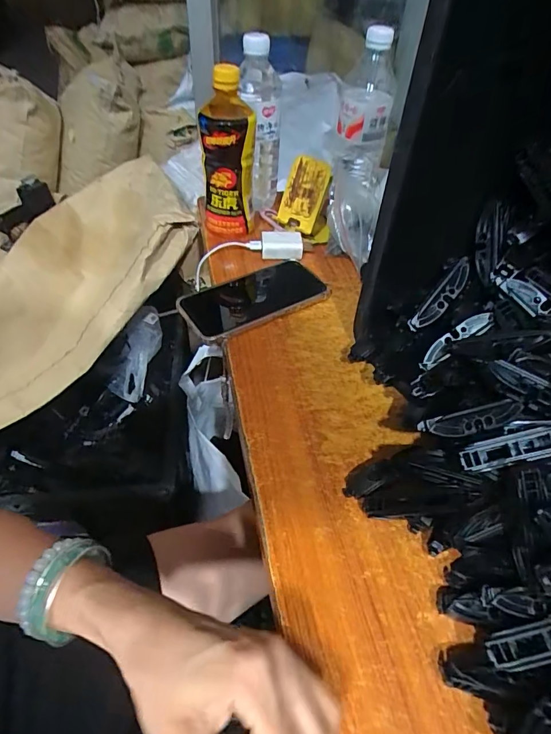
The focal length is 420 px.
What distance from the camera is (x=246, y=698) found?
193 millimetres

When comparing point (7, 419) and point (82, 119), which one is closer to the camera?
point (7, 419)

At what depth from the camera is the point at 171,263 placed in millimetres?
709

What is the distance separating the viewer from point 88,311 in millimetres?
738

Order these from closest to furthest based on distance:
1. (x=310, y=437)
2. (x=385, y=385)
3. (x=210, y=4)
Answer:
(x=310, y=437)
(x=385, y=385)
(x=210, y=4)

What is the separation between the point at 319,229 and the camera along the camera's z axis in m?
0.618

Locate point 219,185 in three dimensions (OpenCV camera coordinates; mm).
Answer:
(-71, -231, 538)

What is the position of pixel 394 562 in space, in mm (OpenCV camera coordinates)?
(86, 141, 306)

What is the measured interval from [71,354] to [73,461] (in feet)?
0.612

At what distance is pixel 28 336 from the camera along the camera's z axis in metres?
0.733

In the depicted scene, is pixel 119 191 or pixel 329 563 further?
pixel 119 191

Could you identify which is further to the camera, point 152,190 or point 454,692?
point 152,190

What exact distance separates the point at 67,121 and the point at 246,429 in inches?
49.04

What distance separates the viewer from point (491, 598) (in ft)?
0.869

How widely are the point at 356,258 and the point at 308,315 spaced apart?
115mm

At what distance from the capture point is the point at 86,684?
353 millimetres

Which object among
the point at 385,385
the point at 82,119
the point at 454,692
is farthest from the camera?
the point at 82,119

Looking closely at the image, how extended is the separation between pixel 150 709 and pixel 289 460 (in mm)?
194

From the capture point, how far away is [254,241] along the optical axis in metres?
0.560

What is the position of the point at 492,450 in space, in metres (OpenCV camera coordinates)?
(0.153, 0.059, 0.299)

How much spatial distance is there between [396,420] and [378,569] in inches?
5.30

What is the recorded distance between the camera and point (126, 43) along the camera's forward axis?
1.485 meters

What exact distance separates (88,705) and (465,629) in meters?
0.304
